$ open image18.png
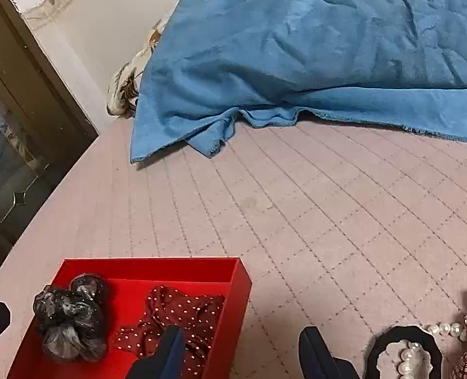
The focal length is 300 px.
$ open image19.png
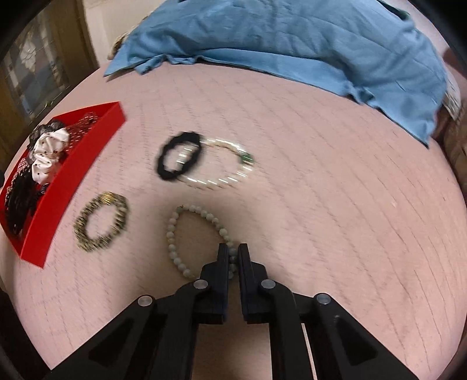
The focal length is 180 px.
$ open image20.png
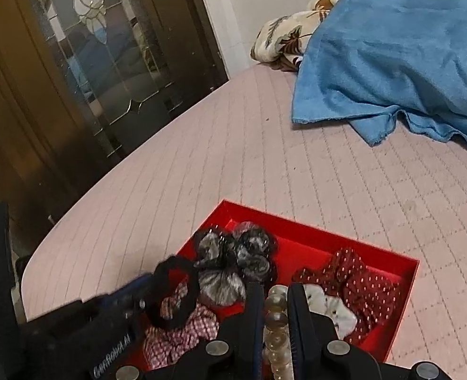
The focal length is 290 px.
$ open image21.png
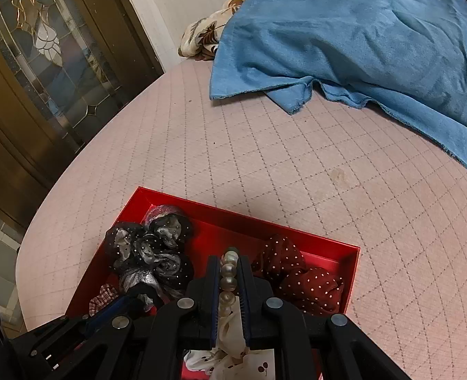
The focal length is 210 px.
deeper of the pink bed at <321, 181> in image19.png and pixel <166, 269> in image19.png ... the pink bed at <321, 181> in image19.png
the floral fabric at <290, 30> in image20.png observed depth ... 62.4 cm
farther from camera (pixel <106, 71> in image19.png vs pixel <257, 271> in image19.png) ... pixel <106, 71> in image19.png
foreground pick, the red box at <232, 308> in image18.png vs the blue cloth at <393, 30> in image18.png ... the red box
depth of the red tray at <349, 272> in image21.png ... 13.8 cm
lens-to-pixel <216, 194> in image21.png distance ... 24.6 cm
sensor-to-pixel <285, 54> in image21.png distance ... 32.5 cm
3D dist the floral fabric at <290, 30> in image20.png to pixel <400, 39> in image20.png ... 29.7 cm
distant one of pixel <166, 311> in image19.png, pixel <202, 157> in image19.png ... pixel <202, 157> in image19.png
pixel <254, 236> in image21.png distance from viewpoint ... 19.7 cm
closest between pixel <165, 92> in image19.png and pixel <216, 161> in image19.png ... pixel <216, 161> in image19.png
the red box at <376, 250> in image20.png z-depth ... 24.9 cm
